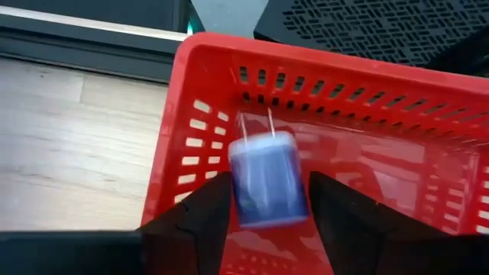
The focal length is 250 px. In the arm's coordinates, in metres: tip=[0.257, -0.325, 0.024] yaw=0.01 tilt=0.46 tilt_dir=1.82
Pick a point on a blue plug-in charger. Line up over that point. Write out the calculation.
Blue plug-in charger: at (268, 179)
Spot straight below the gripper: (269, 180)
Error right in the picture: about 0.000 m
Error up in the picture: about 0.002 m
Picture right, in the arm's axes = (cos(yaw), sin(yaw)) = (cos(0.01), sin(0.01)) = (1.000, 0.010)
Picture up, in the arm's axes = (-sin(yaw), cos(yaw)) = (-0.010, 1.000)
Move = error right * picture right + error up * picture up = 0.000 * (1.000, 0.010) + 0.002 * (-0.010, 1.000) = (0.000, 0.002) m
New position = tip + move = (0.257, -0.325) + (0.000, 0.002) = (0.257, -0.323) m
Length of the move = sqrt(0.000^2 + 0.002^2) = 0.002 m
Lined up already (within 0.02 m)? 0.002 < 0.02, so yes
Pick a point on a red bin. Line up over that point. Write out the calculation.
Red bin: at (428, 114)
Spot straight below the gripper: (269, 180)
Error right in the picture: about 0.062 m
Error up in the picture: about 0.027 m
Picture right, in the arm's axes = (cos(yaw), sin(yaw)) = (cos(0.01), sin(0.01)) = (1.000, 0.010)
Picture up, in the arm's axes = (-sin(yaw), cos(yaw)) = (-0.010, 1.000)
Move = error right * picture right + error up * picture up = 0.062 * (1.000, 0.010) + 0.027 * (-0.010, 1.000) = (0.062, 0.028) m
New position = tip + move = (0.257, -0.325) + (0.062, 0.028) = (0.319, -0.297) m
Length of the move = sqrt(0.062^2 + 0.028^2) = 0.068 m
Lined up already (within 0.02 m)? 0.068 >= 0.02, so no
